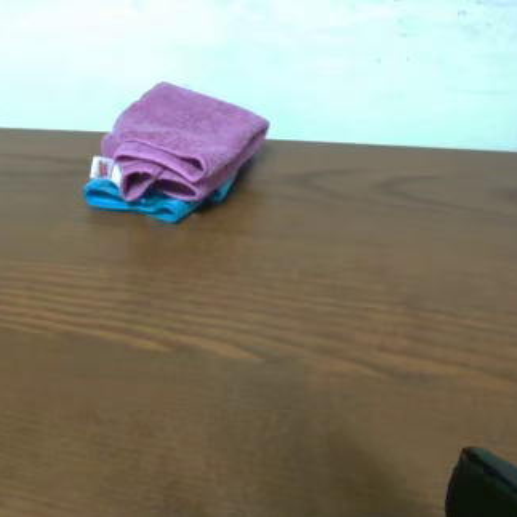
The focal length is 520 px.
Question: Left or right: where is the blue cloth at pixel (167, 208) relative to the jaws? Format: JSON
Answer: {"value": "left"}

